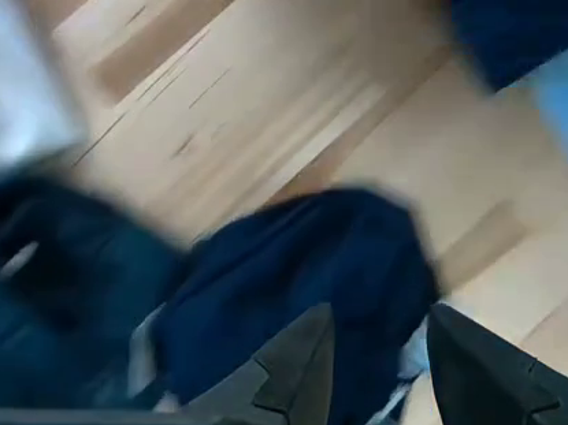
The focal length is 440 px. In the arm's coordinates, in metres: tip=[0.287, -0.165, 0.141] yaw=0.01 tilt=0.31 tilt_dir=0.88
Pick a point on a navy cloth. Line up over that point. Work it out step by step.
Navy cloth: pixel (325, 248)
Spot straight below the gripper: (324, 267)
Offset right in the image ≈ 0.002 m
Offset up in the image ≈ 0.008 m
Image right, in the arm's axes = (cos(yaw), sin(yaw)) = (cos(0.01), sin(0.01)) = (1.000, 0.010)
Image up, in the arm's axes = (-sin(yaw), cos(yaw)) = (-0.010, 1.000)
Move = offset right × image right + offset up × image up = 0.002 × (1.000, 0.010) + 0.008 × (-0.010, 1.000) = (0.002, 0.008) m
New position = tip + move = (0.287, -0.165) + (0.002, 0.008) = (0.289, -0.157) m
Distance to move = √(0.002² + 0.008²) = 0.008 m
Lined up before the move (within 0.02 m)? 0.008 < 0.02, so yes
